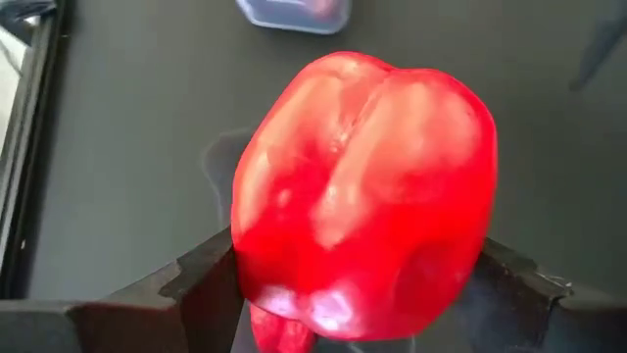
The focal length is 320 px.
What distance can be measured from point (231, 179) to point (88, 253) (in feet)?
0.582

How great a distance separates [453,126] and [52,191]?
1.494 feet

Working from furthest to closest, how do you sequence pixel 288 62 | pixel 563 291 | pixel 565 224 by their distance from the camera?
pixel 288 62 → pixel 565 224 → pixel 563 291

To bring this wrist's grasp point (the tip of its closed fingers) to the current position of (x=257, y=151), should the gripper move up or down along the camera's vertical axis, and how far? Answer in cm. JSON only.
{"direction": "up", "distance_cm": 2.6}

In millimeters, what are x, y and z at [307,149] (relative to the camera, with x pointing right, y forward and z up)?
(-2, 75, 7)

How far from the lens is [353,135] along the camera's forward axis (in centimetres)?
7.5

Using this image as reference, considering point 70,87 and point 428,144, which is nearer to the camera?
point 428,144

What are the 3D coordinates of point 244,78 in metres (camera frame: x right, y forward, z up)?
(-0.085, 0.374, 0.119)

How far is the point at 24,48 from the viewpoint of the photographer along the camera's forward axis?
0.410 meters

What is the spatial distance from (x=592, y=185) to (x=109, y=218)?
0.501m

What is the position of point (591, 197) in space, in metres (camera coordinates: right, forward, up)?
(0.261, 0.298, -0.017)

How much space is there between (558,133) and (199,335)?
0.375m

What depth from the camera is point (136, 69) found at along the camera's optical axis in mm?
397

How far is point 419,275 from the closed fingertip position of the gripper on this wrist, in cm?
4.0

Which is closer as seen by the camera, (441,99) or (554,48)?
(441,99)

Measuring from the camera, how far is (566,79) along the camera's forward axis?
1.070 feet

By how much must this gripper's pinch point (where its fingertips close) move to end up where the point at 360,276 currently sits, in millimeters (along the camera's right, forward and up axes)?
(-1, -40, -2)

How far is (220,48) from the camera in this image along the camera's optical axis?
0.388m

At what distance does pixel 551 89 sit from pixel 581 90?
0.028m

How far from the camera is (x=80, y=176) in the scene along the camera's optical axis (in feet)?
1.215

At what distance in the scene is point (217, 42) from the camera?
39.1 centimetres

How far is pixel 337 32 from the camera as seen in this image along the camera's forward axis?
37.2 cm

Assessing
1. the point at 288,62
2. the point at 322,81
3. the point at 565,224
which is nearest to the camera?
the point at 322,81

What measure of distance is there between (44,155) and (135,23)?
0.203 metres

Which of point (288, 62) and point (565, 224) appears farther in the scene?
point (288, 62)

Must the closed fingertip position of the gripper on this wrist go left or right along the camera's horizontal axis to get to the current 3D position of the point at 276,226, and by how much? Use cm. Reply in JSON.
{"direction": "left", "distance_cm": 1.9}

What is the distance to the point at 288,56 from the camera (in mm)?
373
